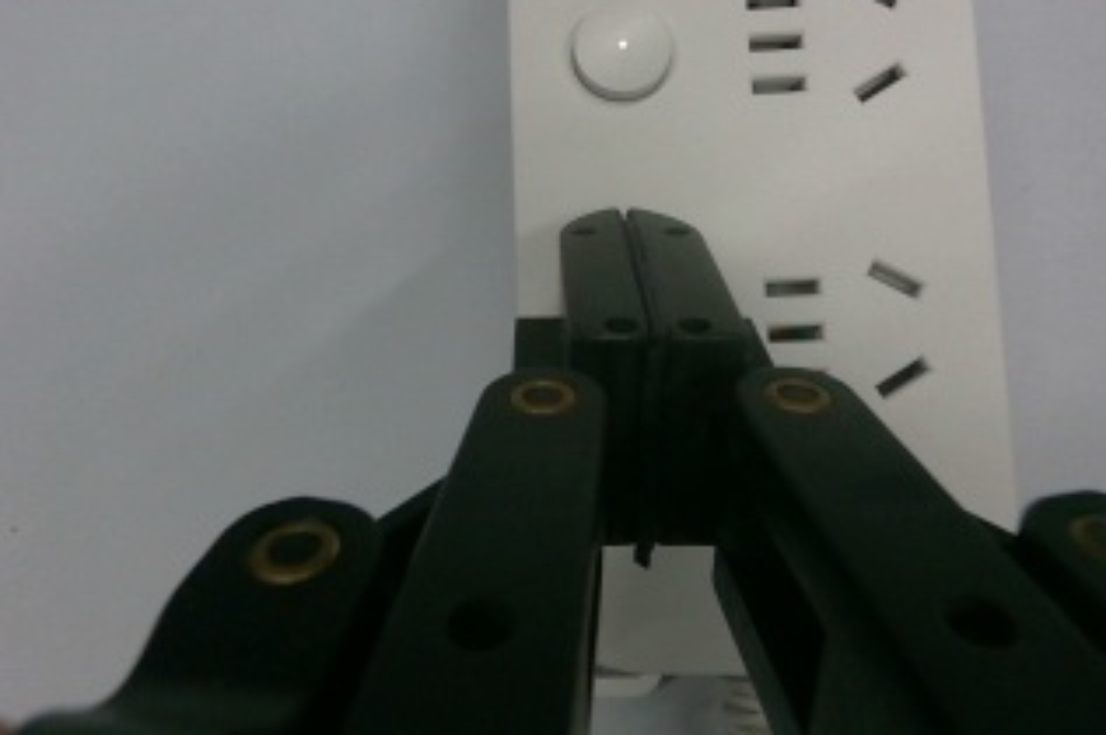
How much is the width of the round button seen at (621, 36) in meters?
0.014 m
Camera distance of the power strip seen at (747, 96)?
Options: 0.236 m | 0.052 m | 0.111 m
0.111 m
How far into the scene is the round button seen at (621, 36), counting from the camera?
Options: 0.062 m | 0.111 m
0.111 m
